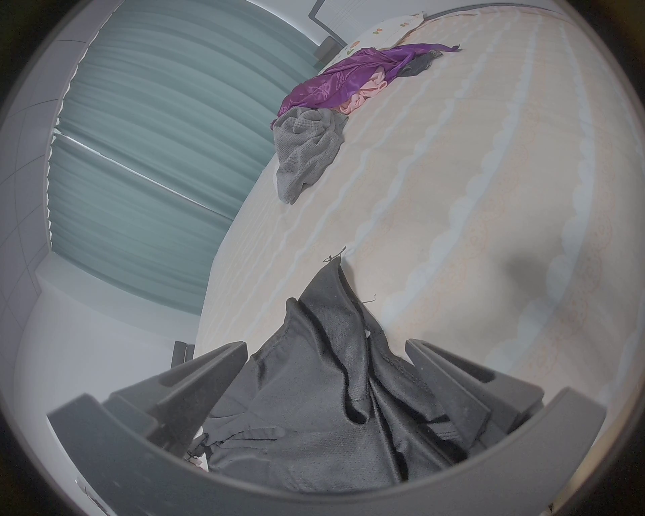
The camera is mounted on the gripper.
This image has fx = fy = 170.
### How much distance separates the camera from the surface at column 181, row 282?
174.3 cm

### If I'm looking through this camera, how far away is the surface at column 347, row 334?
13.2 cm

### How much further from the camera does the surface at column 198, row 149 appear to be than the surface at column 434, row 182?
93.5 cm

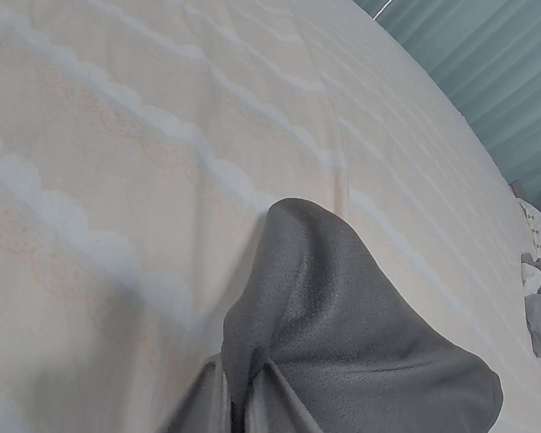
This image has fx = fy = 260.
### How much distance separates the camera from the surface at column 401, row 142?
32.6 cm

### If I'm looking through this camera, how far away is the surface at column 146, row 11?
17.2 cm

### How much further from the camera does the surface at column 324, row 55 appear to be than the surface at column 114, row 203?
22.2 cm

